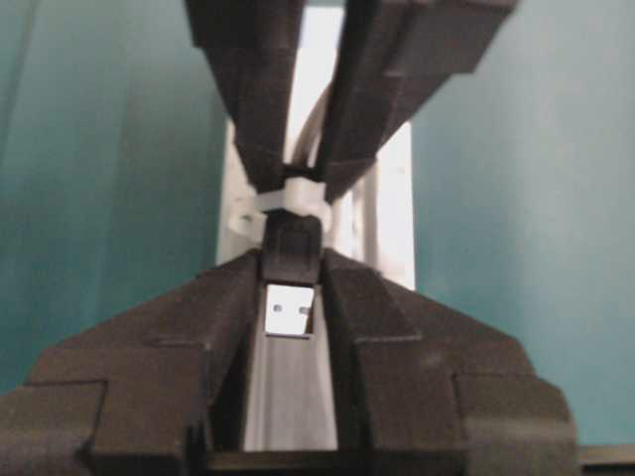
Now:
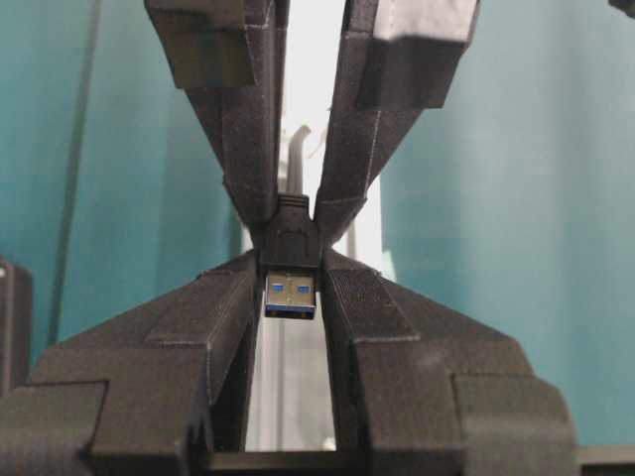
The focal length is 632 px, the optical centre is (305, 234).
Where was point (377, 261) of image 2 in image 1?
hidden
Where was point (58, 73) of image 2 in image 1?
out of view
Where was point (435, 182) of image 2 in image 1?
[489, 259]
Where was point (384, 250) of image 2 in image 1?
hidden
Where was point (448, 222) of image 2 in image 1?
[510, 319]
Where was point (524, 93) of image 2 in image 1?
[611, 135]
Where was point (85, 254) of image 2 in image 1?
out of view
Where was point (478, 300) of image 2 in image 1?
hidden
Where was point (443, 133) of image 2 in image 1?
[499, 188]
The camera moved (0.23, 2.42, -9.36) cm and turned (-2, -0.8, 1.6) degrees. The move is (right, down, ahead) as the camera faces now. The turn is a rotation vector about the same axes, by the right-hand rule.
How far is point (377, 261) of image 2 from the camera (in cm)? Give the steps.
Match in image 1: hidden, so can't triangulate
Depth by eye: about 28.5 cm
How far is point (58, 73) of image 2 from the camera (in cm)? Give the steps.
Match in image 1: out of view, so can't triangulate
Depth by eye: about 33.5 cm
